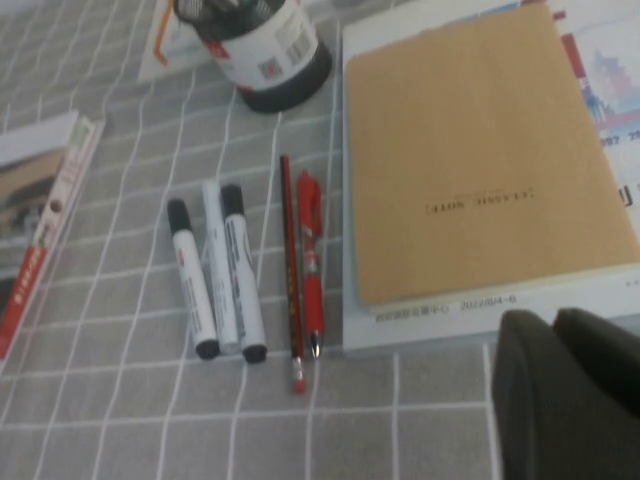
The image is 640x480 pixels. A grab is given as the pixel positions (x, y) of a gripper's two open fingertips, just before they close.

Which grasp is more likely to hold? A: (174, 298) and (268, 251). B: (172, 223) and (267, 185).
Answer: A

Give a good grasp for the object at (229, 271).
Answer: [[174, 291], [267, 247]]

